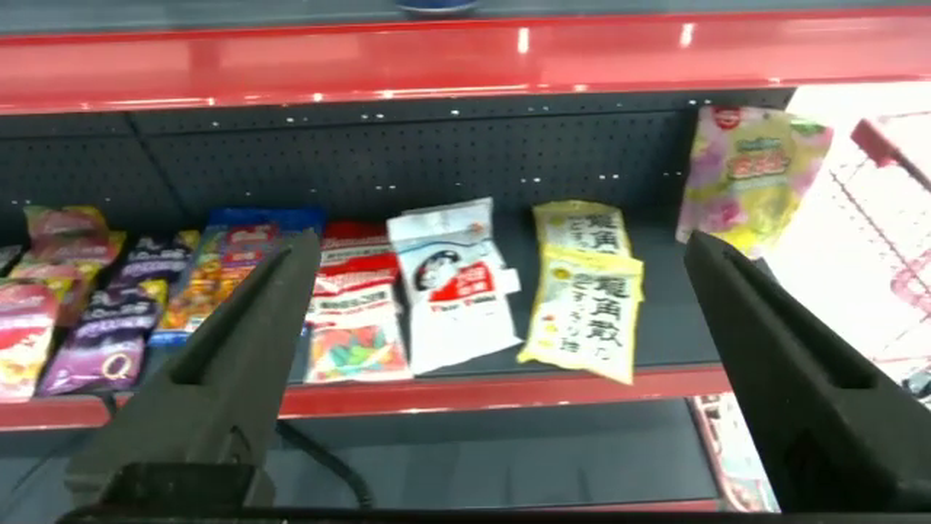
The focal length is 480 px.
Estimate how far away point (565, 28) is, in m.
0.262
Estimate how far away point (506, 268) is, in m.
0.679
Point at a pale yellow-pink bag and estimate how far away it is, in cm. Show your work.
Location: (754, 173)
Endpoints: (689, 166), (804, 192)
Size in the image = √((804 − 689)² + (192 − 166)²) = 118 px
Actual size ≈ 15.1 cm
Distance = focal length × actual size ÷ size in the image = 480 × 15.1 ÷ 118 = 61.4 cm
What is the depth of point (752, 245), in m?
0.670
